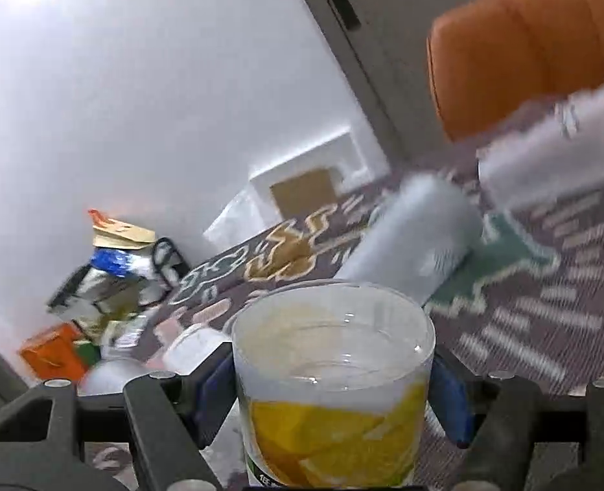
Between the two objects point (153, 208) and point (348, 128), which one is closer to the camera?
point (348, 128)

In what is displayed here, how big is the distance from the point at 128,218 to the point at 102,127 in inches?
16.48

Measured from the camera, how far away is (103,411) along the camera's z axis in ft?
0.300

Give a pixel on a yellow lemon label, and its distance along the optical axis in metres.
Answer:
(332, 442), 0.106 metres

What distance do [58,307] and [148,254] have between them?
56.8cm

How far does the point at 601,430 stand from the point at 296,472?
0.074 metres

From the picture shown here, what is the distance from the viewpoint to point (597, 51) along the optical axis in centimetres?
71.1

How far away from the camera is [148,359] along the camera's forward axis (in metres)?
0.548

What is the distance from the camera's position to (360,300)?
130 millimetres

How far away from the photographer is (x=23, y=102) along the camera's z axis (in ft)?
6.019

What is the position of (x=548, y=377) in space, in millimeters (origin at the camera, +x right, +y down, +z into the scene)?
(145, 79, 253)

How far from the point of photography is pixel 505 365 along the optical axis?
0.922ft

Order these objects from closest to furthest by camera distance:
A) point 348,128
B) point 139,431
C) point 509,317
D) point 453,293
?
1. point 139,431
2. point 509,317
3. point 453,293
4. point 348,128

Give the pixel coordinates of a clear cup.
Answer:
[560, 153]

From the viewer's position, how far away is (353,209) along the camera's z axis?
0.614 m

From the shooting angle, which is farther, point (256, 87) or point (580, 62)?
point (256, 87)

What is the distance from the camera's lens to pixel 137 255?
192.7 cm

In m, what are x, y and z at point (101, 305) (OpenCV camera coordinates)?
(-0.938, 0.279, 2.114)

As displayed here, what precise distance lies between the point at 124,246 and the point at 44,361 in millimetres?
1000
